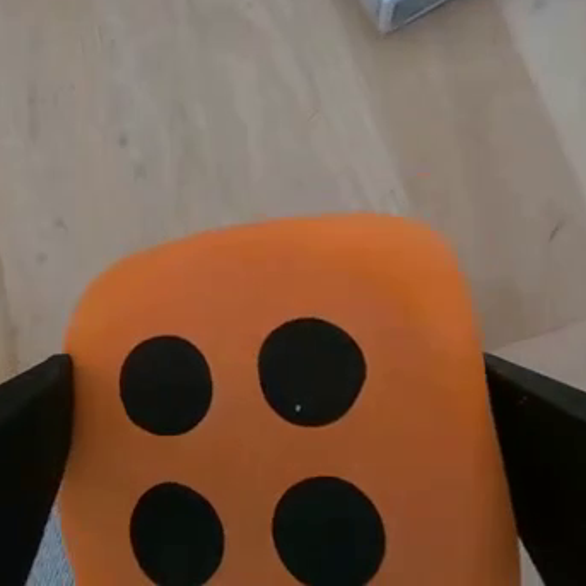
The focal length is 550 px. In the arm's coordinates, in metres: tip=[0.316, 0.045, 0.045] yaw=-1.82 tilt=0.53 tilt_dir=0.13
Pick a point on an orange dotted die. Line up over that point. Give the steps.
Orange dotted die: pixel (286, 458)
Going straight down, the gripper lands at: (267, 374)
Gap right in the picture ≈ 0.006 m
Gap up in the picture ≈ -0.011 m
Picture right, in the arm's axes = (cos(yaw), sin(yaw)) = (cos(-1.82), sin(-1.82)) = (-0.247, -0.969)
Picture up, in the arm's axes = (-sin(yaw), cos(yaw)) = (0.969, -0.247)
Move = gap right × picture right + gap up × picture up = 0.006 × (-0.247, -0.969) + (-0.011) × (0.969, -0.247) = (-0.012, -0.003) m
Goal = tip + move = (0.316, 0.045) + (-0.012, -0.003) = (0.304, 0.042) m
Distance to move = √((-0.012)² + (-0.003)²) = 0.012 m
Lined up already (within 0.02 m)? 0.012 < 0.02, so yes
